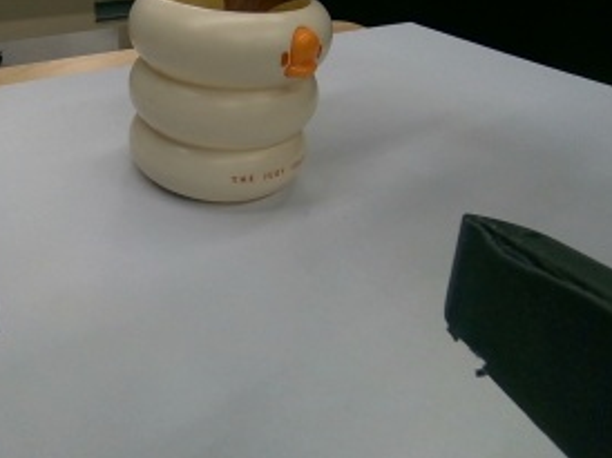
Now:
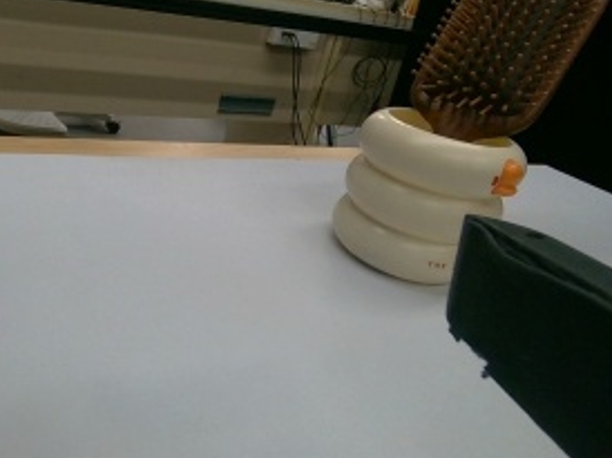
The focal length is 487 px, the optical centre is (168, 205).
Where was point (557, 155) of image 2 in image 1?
[435, 8]
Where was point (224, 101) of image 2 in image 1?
[101, 8]
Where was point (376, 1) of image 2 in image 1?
out of view
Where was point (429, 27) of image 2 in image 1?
out of view
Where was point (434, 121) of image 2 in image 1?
out of view
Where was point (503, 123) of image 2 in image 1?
out of view
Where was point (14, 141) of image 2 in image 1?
out of view
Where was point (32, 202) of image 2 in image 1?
out of view
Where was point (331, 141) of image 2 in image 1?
hidden
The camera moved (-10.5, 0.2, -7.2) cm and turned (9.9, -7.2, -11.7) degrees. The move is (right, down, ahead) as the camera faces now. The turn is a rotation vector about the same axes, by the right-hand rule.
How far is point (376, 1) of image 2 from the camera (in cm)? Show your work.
Match in image 1: out of view, so can't triangulate
Depth by eye ≈ 164.6 cm
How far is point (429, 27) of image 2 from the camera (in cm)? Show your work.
Match in image 1: out of view, so can't triangulate
Depth by eye ≈ 138.4 cm
